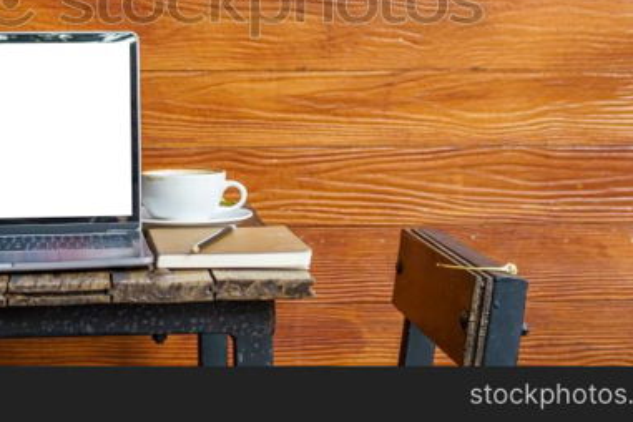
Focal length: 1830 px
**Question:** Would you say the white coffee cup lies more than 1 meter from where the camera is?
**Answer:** Yep.

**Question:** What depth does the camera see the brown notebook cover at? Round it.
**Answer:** 1.7 meters.

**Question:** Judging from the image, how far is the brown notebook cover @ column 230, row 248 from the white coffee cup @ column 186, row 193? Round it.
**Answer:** 0.2 meters.

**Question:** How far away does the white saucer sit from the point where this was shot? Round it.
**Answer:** 1.9 meters.

